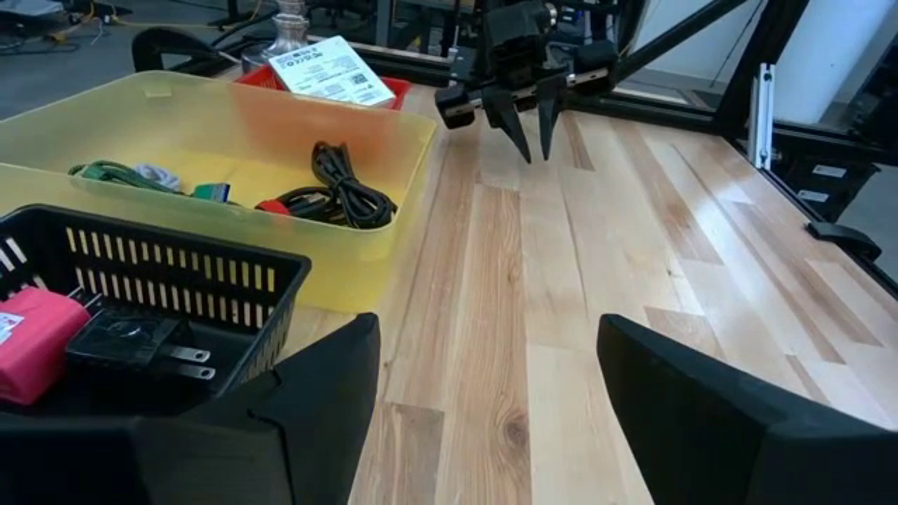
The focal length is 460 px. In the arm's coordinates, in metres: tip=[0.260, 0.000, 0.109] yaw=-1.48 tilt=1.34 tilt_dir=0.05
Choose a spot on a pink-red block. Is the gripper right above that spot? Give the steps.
Pink-red block: at (34, 344)
Where the gripper would land: below the image
Offset right in the image ≈ -0.180 m
Offset up in the image ≈ 0.061 m
Image right, in the arm's axes = (cos(yaw), sin(yaw)) = (cos(-1.48), sin(-1.48)) = (0.091, -0.996)
Image up, in the arm's axes = (-sin(yaw), cos(yaw)) = (0.996, 0.091)
Move = offset right × image right + offset up × image up = -0.180 × (0.091, -0.996) + 0.061 × (0.996, 0.091) = (0.044, 0.185) m
Target = tip + move = (0.260, 0.000) + (0.044, 0.185) = (0.304, 0.185) m
Distance to move = √(0.044² + 0.185²) = 0.190 m
Lined up (within 0.02 m)? 0.190 ≥ 0.02, so no
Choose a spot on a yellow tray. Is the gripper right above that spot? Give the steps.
Yellow tray: at (351, 267)
Where the gripper would land: below the image
Offset right in the image ≈ -0.056 m
Offset up in the image ≈ 0.128 m
Image right, in the arm's axes = (cos(yaw), sin(yaw)) = (cos(-1.48), sin(-1.48)) = (0.091, -0.996)
Image up, in the arm's axes = (-sin(yaw), cos(yaw)) = (0.996, 0.091)
Move = offset right × image right + offset up × image up = -0.056 × (0.091, -0.996) + 0.128 × (0.996, 0.091) = (0.122, 0.067) m
Target = tip + move = (0.260, 0.000) + (0.122, 0.067) = (0.382, 0.067) m
Distance to move = √(0.122² + 0.067²) = 0.139 m
Lined up (within 0.02 m)? 0.139 ≥ 0.02, so no
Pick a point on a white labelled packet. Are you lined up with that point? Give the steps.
White labelled packet: at (330, 70)
Where the gripper would land: below the image
Offset right in the image ≈ -0.131 m
Offset up in the image ≈ 0.408 m
Image right, in the arm's axes = (cos(yaw), sin(yaw)) = (cos(-1.48), sin(-1.48)) = (0.091, -0.996)
Image up, in the arm's axes = (-sin(yaw), cos(yaw)) = (0.996, 0.091)
Move = offset right × image right + offset up × image up = -0.131 × (0.091, -0.996) + 0.408 × (0.996, 0.091) = (0.394, 0.168) m
Target = tip + move = (0.260, 0.000) + (0.394, 0.168) = (0.654, 0.168) m
Distance to move = √(0.394² + 0.168²) = 0.428 m
Lined up (within 0.02 m)? 0.428 ≥ 0.02, so no
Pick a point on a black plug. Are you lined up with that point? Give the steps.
Black plug: at (133, 344)
Where the gripper would land: below the image
Offset right in the image ≈ -0.141 m
Offset up in the image ≈ 0.065 m
Image right, in the arm's axes = (cos(yaw), sin(yaw)) = (cos(-1.48), sin(-1.48)) = (0.091, -0.996)
Image up, in the arm's axes = (-sin(yaw), cos(yaw)) = (0.996, 0.091)
Move = offset right × image right + offset up × image up = -0.141 × (0.091, -0.996) + 0.065 × (0.996, 0.091) = (0.052, 0.146) m
Target = tip + move = (0.260, 0.000) + (0.052, 0.146) = (0.312, 0.146) m
Distance to move = √(0.052² + 0.146²) = 0.155 m
Lined up (within 0.02 m)? 0.155 ≥ 0.02, so no
